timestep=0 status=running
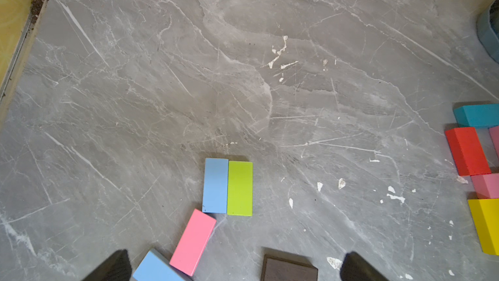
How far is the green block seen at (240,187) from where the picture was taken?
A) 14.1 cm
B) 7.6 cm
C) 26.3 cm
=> C
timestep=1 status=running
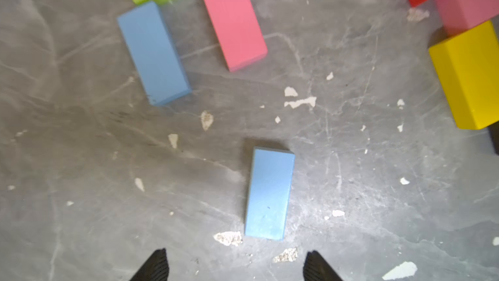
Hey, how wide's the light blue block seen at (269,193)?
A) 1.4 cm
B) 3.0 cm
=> B
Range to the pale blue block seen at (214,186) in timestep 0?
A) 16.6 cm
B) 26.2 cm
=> B
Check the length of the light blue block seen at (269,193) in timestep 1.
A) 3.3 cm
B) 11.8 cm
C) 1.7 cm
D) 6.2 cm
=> D
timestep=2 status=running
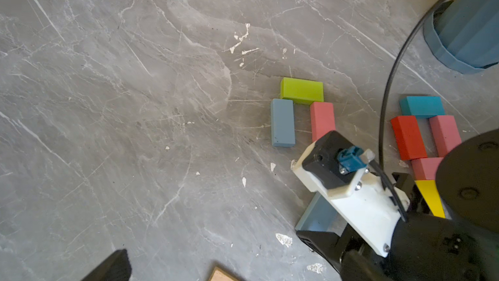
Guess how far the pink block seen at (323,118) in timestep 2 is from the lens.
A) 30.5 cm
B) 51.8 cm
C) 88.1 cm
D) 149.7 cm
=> A
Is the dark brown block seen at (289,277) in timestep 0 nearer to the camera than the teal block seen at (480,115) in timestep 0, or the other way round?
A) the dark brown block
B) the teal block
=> A
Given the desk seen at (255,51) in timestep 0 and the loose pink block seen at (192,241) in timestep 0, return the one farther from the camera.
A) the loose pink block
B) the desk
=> B
